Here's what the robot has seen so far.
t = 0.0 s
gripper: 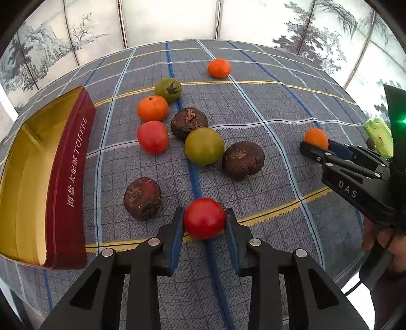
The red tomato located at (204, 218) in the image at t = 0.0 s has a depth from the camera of 4 in.
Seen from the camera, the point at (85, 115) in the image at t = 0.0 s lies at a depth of 6 in.
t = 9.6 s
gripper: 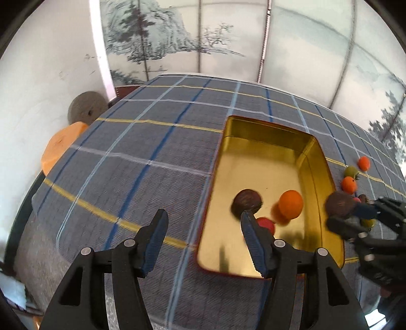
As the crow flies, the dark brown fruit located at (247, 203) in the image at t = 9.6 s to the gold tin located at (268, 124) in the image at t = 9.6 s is 6 in.
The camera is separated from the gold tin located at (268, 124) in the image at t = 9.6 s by 10 in.
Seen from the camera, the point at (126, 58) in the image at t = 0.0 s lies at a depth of 12 in.
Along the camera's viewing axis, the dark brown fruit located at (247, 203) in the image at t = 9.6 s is 7 in out.
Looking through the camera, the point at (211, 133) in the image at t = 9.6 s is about 12 in away.
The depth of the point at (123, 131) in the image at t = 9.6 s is 12 in.
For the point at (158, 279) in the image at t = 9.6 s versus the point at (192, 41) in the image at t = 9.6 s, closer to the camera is the point at (158, 279) in the image at t = 9.6 s.
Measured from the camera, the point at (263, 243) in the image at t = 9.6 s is 3 in away.
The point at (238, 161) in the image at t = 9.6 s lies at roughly 10 in from the camera.
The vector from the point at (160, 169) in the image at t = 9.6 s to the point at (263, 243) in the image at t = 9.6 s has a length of 8 in.
